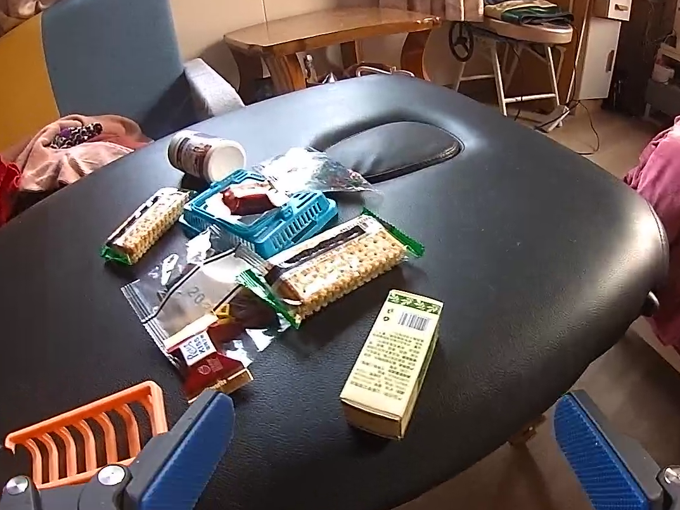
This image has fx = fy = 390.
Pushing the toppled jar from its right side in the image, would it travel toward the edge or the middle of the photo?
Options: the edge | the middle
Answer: the edge
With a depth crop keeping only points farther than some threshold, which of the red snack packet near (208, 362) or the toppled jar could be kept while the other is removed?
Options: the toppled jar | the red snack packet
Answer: the toppled jar
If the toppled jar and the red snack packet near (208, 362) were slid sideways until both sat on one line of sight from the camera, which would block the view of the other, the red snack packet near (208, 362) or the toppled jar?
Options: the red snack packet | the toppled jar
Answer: the red snack packet
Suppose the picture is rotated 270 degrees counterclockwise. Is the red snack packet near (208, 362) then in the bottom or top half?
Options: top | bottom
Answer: top
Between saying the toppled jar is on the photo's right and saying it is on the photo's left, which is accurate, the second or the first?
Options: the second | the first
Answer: the second
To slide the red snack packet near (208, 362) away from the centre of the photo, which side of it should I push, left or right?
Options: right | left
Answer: right
